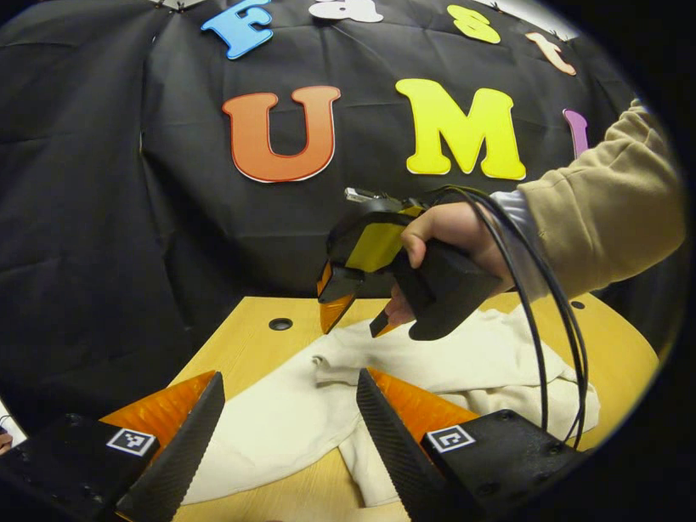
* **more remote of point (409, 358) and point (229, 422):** point (409, 358)
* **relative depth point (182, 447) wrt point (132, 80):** -38.6 cm
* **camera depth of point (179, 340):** 73.3 cm
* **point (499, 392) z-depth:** 32.7 cm
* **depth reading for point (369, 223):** 24.0 cm
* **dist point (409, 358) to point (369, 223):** 30.7 cm
